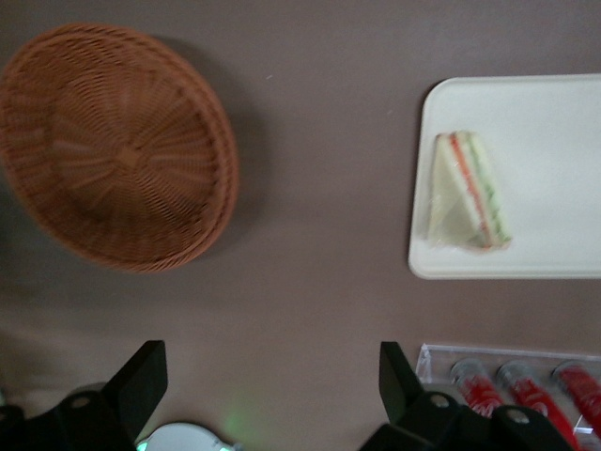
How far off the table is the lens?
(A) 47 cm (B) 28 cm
(A) 47 cm
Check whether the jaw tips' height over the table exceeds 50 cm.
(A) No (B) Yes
(A) No
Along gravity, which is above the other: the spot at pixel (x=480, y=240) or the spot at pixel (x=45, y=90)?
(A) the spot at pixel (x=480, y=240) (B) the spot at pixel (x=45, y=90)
(A) the spot at pixel (x=480, y=240)
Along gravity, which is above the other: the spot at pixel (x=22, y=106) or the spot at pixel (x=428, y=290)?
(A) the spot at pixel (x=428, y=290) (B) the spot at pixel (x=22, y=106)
(B) the spot at pixel (x=22, y=106)
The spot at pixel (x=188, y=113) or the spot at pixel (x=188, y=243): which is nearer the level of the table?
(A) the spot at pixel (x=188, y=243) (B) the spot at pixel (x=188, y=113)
(B) the spot at pixel (x=188, y=113)
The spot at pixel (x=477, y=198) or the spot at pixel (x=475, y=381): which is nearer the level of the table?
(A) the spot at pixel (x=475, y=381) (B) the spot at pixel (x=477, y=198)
(A) the spot at pixel (x=475, y=381)
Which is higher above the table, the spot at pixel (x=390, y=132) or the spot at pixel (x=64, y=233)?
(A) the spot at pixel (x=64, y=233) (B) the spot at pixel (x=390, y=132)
(A) the spot at pixel (x=64, y=233)
